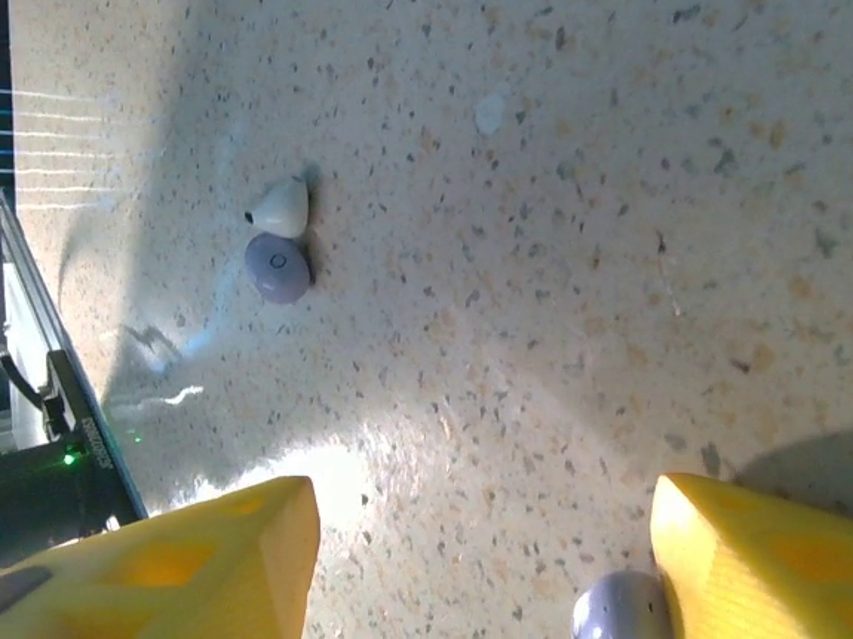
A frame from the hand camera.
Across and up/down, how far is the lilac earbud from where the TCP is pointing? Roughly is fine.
21 millimeters to the right and 12 millimeters down to line up with the lilac earbud.
